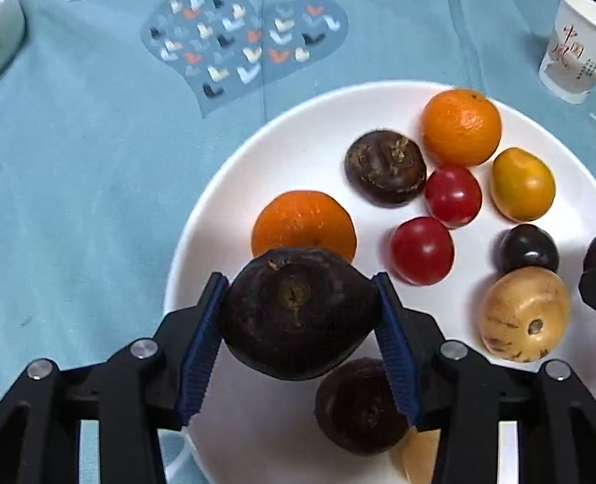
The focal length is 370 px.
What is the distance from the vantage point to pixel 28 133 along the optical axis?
0.199m

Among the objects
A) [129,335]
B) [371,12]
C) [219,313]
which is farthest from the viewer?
[371,12]

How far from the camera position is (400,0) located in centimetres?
26.6

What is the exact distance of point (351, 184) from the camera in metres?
0.184

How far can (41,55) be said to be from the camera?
0.227 meters

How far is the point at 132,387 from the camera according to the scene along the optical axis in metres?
0.067

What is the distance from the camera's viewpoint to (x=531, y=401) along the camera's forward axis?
67 millimetres

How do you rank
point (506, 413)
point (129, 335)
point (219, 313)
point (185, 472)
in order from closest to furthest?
point (506, 413) → point (219, 313) → point (185, 472) → point (129, 335)

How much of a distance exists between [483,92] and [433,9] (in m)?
0.112

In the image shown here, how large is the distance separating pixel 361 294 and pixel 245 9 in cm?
25.6

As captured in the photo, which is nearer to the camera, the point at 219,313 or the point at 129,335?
the point at 219,313

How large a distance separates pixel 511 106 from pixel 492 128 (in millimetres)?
92

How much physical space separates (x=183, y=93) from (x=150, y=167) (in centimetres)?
5.9

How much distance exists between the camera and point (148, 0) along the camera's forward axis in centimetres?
25.1

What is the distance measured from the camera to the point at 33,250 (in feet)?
0.561

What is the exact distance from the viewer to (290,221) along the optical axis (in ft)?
0.469

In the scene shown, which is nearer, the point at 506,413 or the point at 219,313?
the point at 506,413

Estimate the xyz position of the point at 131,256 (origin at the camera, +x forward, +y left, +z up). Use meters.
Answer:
(0.174, 0.086, -0.010)

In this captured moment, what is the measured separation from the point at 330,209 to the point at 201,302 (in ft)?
0.224

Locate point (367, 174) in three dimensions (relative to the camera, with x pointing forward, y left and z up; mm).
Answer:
(172, -34, 32)

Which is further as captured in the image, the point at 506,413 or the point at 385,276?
the point at 385,276

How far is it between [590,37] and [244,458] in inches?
13.30

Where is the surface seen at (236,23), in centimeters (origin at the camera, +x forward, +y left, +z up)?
(24.6, 4.9, 17.0)
